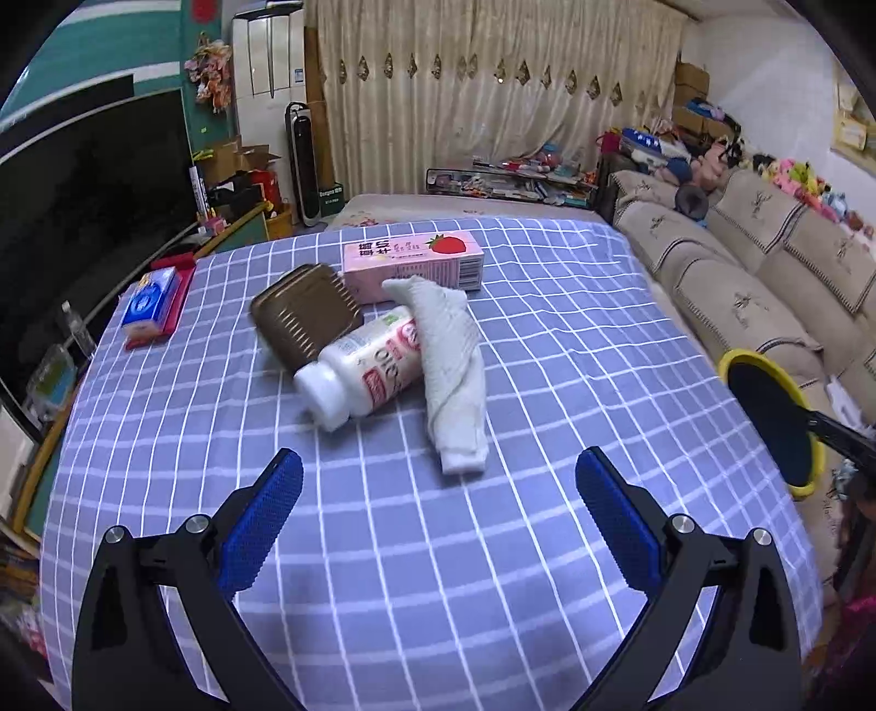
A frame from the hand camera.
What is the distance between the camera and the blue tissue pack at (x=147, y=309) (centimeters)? 24.6 cm
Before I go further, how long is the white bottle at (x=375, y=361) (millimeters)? 74 mm
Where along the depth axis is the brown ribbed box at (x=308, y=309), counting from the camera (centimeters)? 20.6 cm
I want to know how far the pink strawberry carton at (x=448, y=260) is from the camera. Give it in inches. 10.9 in
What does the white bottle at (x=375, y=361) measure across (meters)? 0.045 m
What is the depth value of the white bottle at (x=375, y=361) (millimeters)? 186 mm
